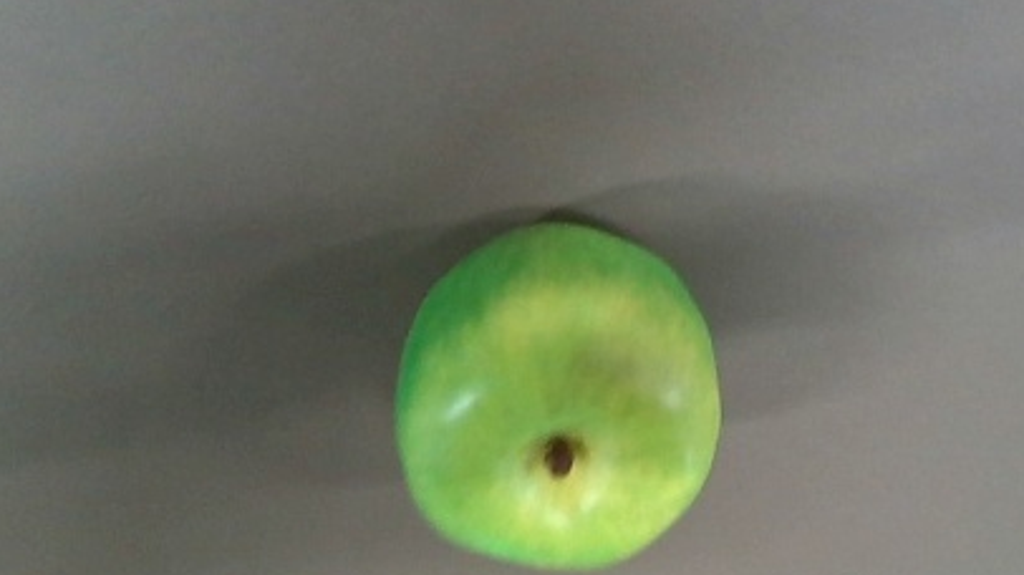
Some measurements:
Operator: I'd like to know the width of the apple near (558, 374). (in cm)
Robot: Just about 7.3 cm.
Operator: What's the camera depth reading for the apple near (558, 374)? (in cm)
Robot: About 20.9 cm.
